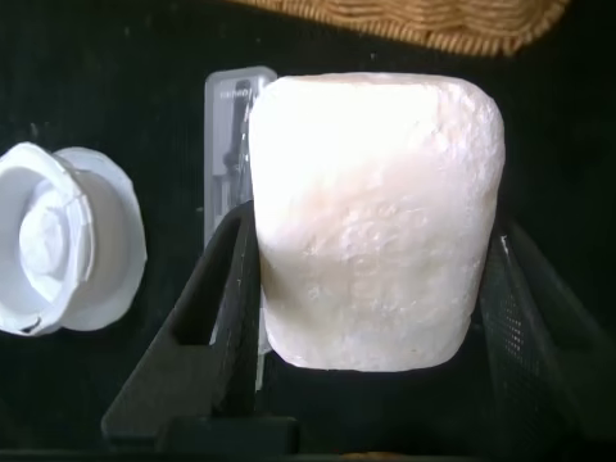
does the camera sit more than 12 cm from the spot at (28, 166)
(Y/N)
Y.
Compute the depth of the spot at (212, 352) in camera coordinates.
Approx. 8.3 cm.
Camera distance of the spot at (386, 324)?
Approx. 12.1 cm.
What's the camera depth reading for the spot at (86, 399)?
Approx. 25.1 cm.
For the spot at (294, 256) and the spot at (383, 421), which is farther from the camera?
The spot at (383, 421).
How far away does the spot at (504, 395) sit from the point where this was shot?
Approx. 10.1 cm.
